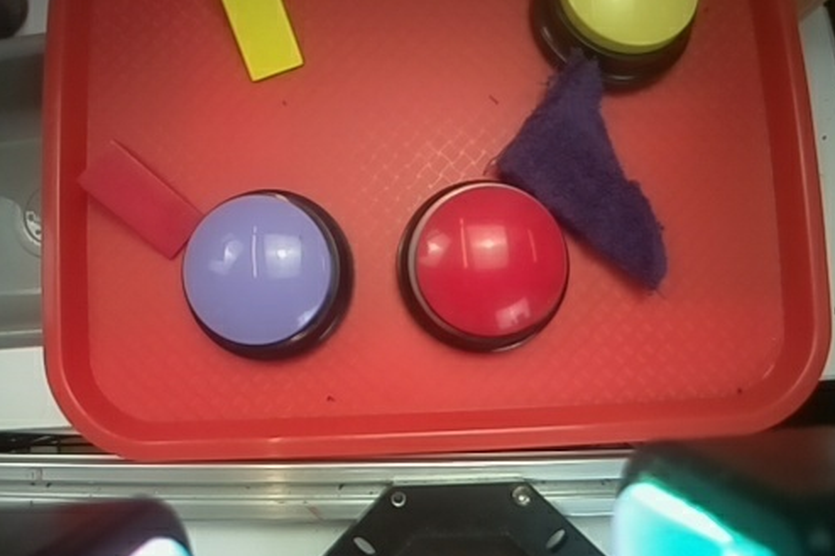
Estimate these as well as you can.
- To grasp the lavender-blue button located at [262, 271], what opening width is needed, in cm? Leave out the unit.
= 7.4
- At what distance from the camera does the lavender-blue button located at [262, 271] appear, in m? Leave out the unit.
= 0.261
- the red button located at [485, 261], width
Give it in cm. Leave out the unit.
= 8.3
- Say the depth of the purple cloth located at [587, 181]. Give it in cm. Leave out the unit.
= 28.0
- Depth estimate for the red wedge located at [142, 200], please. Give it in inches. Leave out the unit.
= 11.2
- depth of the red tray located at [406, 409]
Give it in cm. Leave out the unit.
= 29.1
